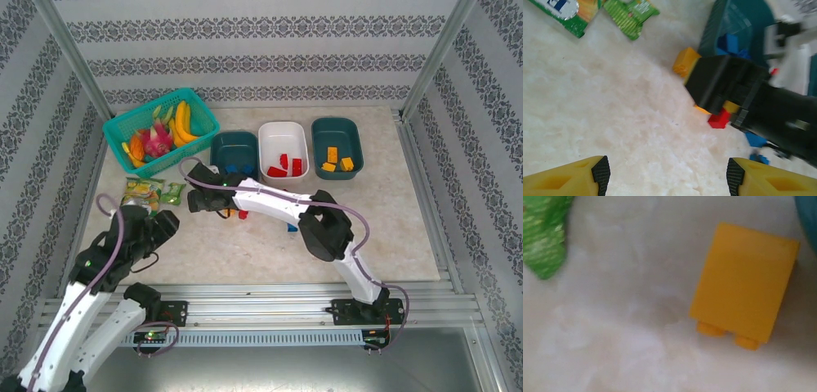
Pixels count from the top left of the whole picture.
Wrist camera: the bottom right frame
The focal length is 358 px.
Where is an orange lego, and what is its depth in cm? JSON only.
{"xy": [744, 282], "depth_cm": 13.2}
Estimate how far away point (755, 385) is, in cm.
16.0
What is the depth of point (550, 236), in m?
0.182
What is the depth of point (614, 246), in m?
0.182
